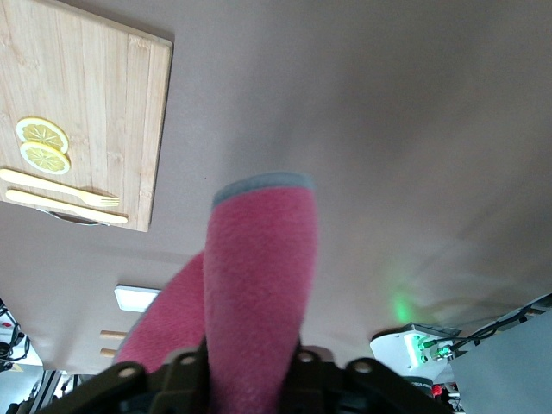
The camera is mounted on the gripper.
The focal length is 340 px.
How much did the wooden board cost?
Can't tell from the photo.

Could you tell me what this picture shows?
A robot's gripper with pink fuzzy coverings reaches over a grey surface, with a wooden board holding lemon slices and light-coloured cutlery to the left and some electronics with a green light to the right.

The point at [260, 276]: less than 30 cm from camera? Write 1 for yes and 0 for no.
1

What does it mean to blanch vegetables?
Boiling them briefly, then cooling them in ice water.

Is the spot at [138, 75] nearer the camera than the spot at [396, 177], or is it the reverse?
The spot at [138, 75]

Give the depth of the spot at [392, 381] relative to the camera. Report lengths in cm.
10.2 cm

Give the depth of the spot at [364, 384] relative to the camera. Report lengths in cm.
10.1 cm

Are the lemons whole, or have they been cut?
They have been cut into round slices.

